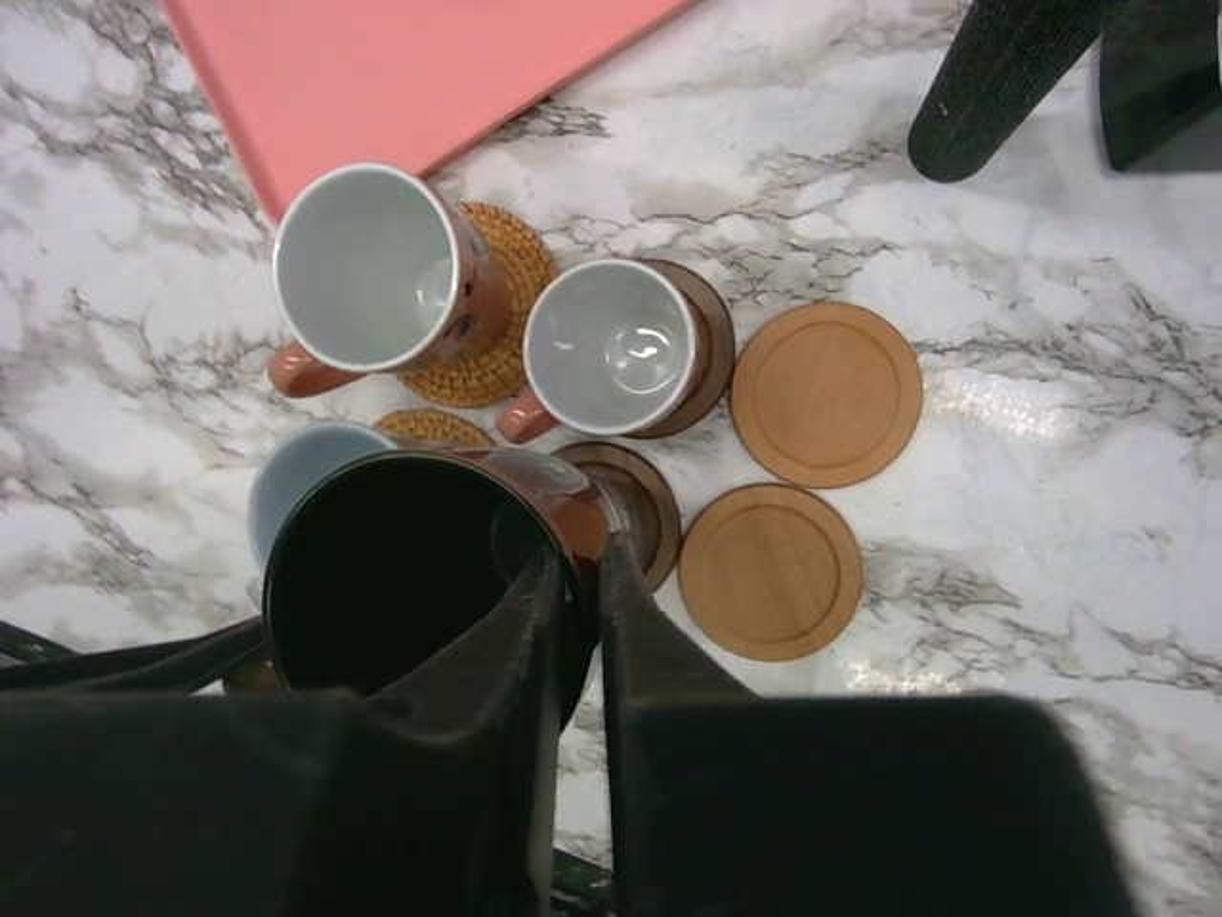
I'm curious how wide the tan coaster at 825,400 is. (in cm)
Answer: 8.9 cm
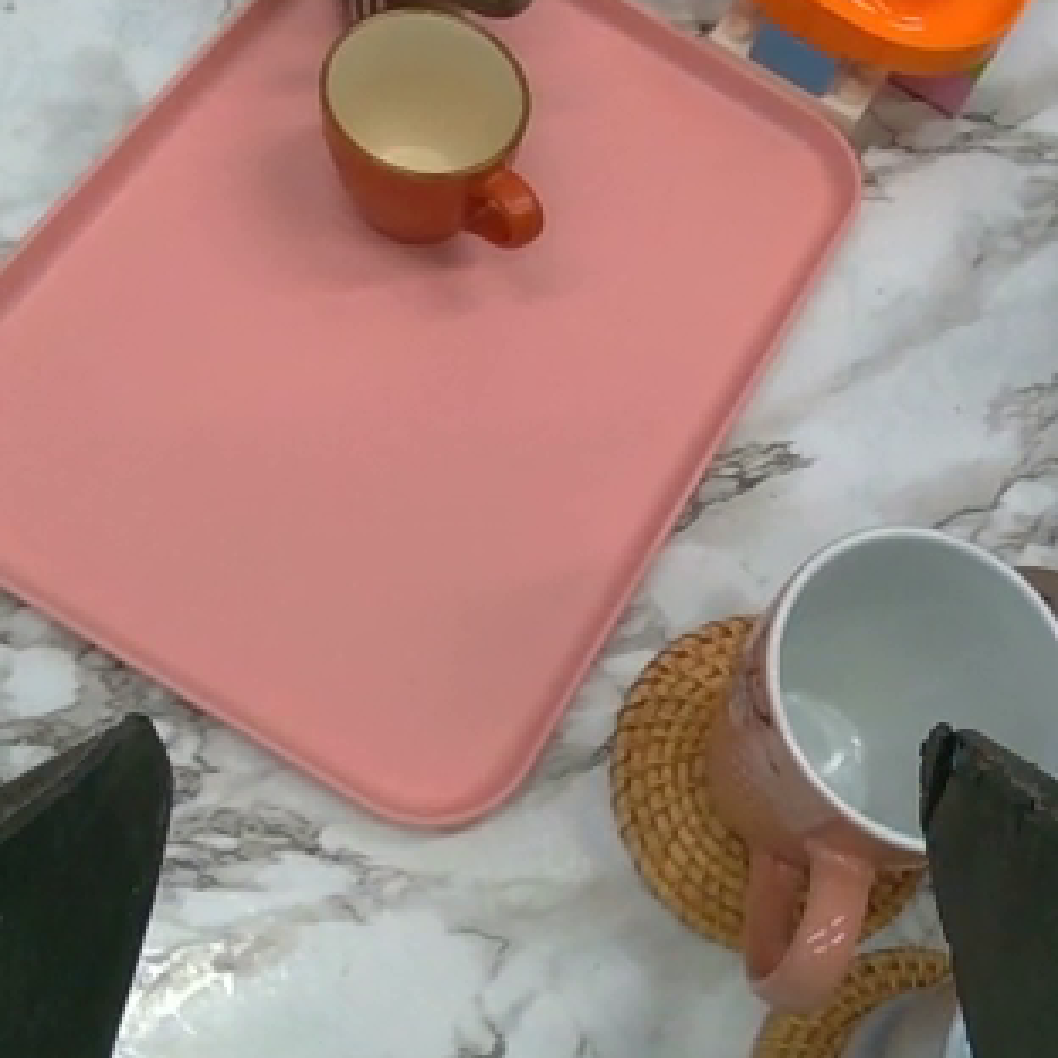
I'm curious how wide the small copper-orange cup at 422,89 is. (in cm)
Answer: 6.1 cm
